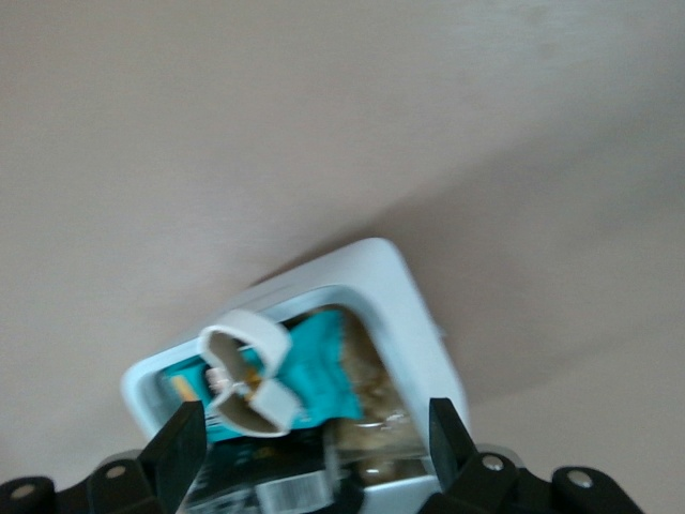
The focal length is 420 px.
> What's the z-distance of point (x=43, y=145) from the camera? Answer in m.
0.314m.
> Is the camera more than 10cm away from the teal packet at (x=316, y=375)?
Yes.
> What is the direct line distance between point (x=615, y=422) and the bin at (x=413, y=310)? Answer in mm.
182mm.
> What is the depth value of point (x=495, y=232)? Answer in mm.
270mm.
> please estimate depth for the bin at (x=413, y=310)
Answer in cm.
24.8cm.
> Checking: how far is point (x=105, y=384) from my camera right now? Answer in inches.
14.8in.
